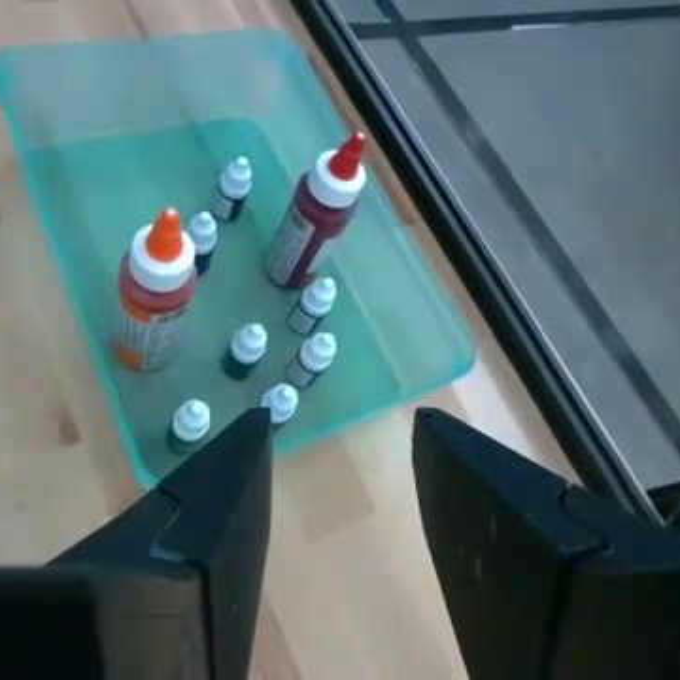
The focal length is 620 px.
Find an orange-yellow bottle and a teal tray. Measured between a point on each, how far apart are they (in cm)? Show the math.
Orange-yellow bottle: at (159, 261), depth ≈ 25.9 cm
Teal tray: at (135, 114), depth ≈ 39.9 cm
Gap across the image ≈ 12.3 cm
Depth gap = 39.9 − 25.9 = 14.0 cm
Distance = √(gap across the image² + depth gap²) = √(12.3² + 14.0²) = 18.6 cm
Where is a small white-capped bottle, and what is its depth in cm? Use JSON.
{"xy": [314, 303], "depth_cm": 34.8}
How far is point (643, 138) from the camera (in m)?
2.182
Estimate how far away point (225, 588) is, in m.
0.067
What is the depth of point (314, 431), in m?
0.351
